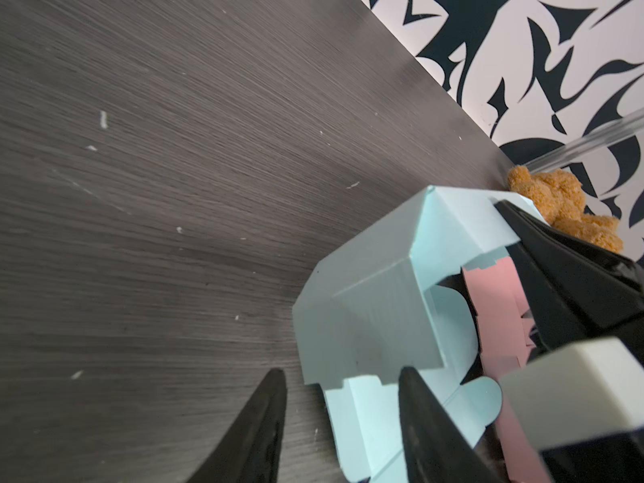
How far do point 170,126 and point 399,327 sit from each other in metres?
0.175

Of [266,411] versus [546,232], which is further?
[546,232]

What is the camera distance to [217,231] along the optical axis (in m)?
0.173

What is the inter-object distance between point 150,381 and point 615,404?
0.561ft

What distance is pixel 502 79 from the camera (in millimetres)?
547

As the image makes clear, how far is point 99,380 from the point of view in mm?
126

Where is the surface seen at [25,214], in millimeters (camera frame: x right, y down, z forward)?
(-129, -11, 127)

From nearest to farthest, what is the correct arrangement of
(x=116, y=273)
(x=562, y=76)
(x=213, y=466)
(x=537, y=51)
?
1. (x=213, y=466)
2. (x=116, y=273)
3. (x=537, y=51)
4. (x=562, y=76)

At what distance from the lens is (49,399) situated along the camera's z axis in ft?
0.383

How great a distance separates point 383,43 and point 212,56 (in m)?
0.315

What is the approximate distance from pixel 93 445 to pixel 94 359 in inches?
1.22

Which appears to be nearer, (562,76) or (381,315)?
(381,315)

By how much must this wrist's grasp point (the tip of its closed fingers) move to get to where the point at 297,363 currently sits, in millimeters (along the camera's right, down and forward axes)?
(-21, 27, 85)

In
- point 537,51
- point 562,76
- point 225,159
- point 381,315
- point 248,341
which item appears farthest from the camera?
point 562,76

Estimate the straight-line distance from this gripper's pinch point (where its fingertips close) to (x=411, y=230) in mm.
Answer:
66

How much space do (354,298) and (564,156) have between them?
91.1 cm

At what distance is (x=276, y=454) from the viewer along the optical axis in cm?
8.9

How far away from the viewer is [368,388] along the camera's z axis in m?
0.202

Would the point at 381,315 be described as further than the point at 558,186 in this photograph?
No

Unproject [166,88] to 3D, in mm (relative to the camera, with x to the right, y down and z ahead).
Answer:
(-100, -94, 180)

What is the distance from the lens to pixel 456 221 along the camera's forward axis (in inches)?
4.85

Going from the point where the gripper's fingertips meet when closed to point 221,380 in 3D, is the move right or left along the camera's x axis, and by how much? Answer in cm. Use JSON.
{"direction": "left", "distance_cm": 5.9}

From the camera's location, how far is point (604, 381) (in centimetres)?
6.7

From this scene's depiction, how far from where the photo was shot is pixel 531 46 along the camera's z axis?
1.595 feet

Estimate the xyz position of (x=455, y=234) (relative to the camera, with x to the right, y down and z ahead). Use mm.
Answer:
(62, -3, 121)

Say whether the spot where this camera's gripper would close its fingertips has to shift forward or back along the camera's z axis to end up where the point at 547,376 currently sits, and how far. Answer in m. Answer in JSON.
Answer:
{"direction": "back", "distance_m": 0.018}
